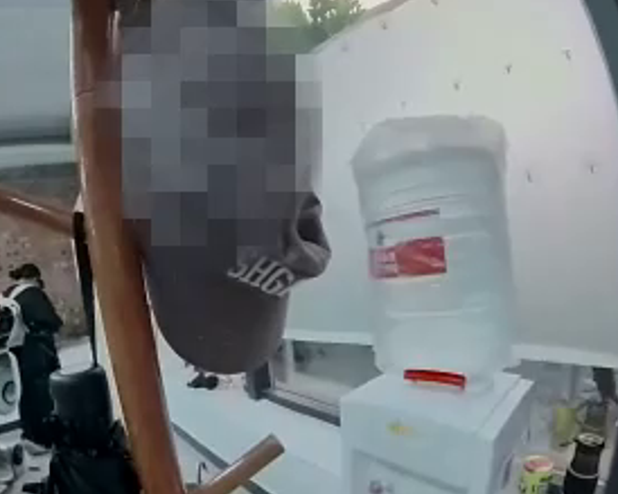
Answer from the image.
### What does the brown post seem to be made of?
Polished wood

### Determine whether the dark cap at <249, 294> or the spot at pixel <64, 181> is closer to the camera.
Closer: the dark cap at <249, 294>

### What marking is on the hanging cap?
It has white lettering that looks like "SHG".

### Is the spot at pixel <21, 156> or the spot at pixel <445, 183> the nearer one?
The spot at pixel <445, 183>, by the look of it.

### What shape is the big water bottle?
It is roughly cylindrical.

